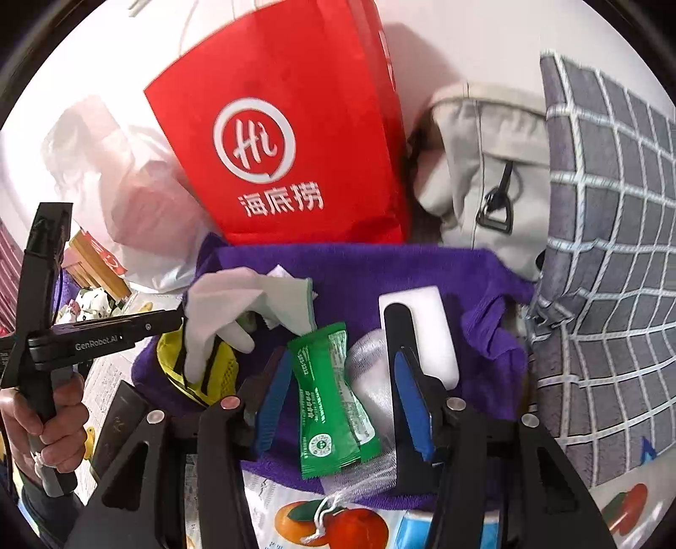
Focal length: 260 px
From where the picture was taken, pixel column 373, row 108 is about 157 mm away.
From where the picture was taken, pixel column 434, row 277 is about 219 mm away.
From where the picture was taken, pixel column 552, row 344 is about 138 mm away.
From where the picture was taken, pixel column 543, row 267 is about 146 mm away.
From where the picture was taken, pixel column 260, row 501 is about 143 mm away.
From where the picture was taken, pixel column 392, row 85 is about 186 mm away.
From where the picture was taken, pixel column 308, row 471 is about 128 mm away.
